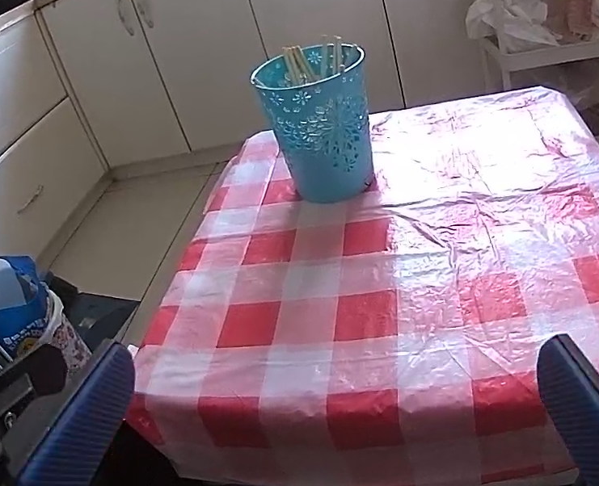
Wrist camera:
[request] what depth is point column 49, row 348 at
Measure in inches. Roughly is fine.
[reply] About 6 in.
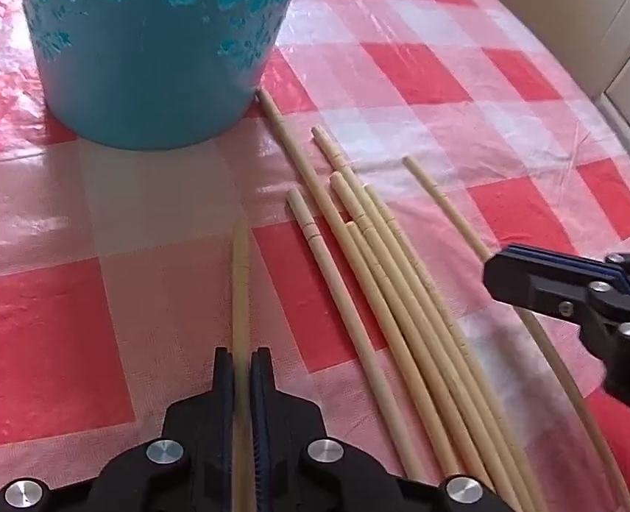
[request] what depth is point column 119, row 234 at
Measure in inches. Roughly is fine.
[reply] About 6 in.
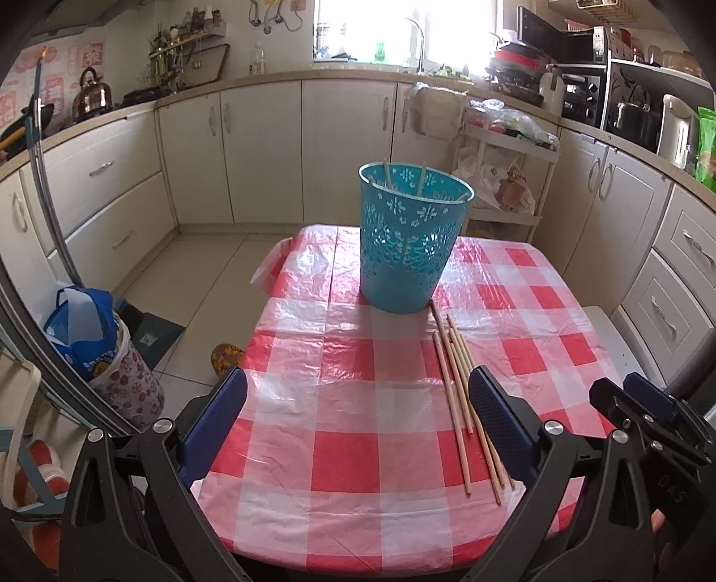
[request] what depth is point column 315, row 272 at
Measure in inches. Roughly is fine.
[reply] About 15 in.
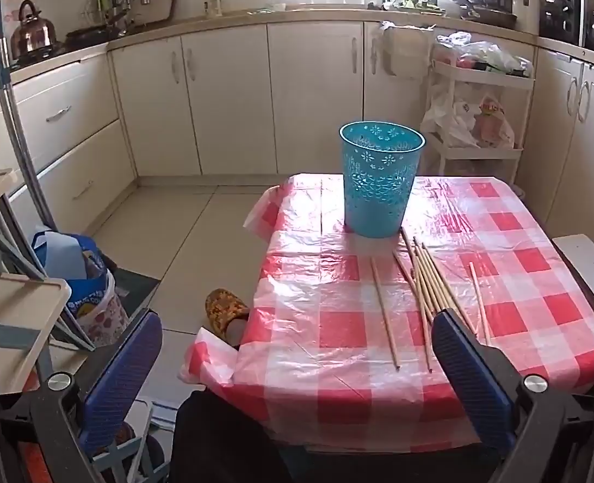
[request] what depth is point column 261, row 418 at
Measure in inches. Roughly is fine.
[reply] About 13 in.
